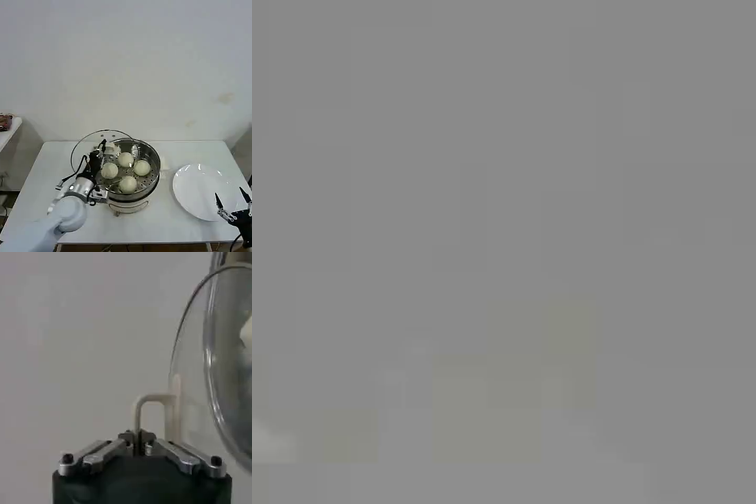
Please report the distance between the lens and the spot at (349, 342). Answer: 78.8 cm.
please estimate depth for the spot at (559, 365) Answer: 73.8 cm.
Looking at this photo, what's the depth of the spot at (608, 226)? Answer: 74.2 cm.
